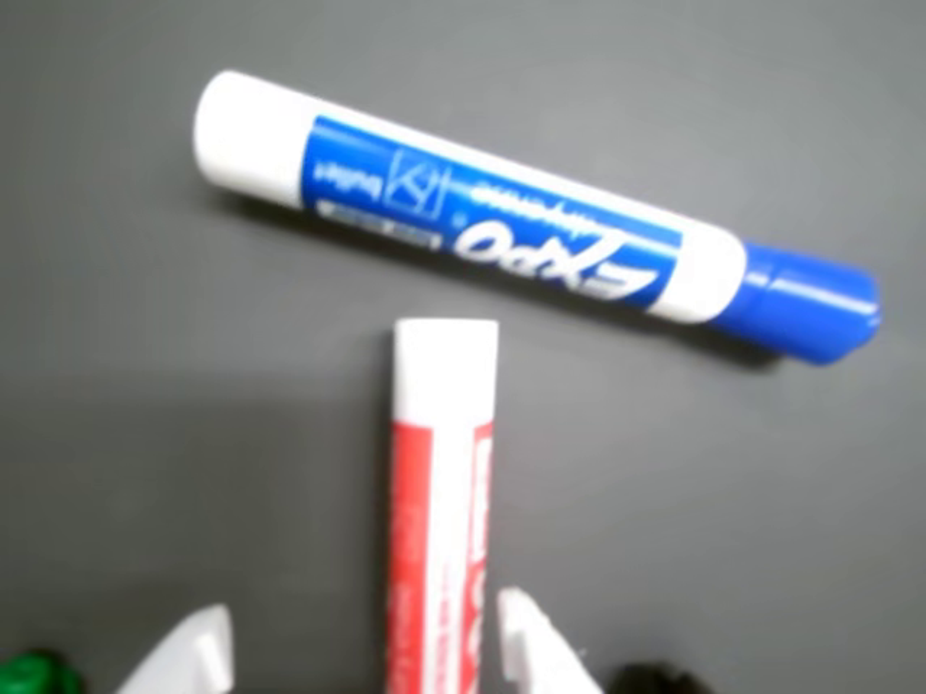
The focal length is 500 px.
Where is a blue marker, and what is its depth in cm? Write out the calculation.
Location: (527, 217)
Opposite edges: (195, 118), (872, 335)
Apparent span = √((872 − 195)² + (335 − 118)²) = 711 px
Actual span ≈ 12.3 cm
Distance = focal length × actual span / apparent span = 500 × 12.3 / 711 = 8.6 cm
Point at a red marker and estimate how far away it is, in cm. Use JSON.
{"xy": [439, 500], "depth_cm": 8.4}
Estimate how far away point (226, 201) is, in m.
0.107
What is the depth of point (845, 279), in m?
0.088
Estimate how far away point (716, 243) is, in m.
0.090
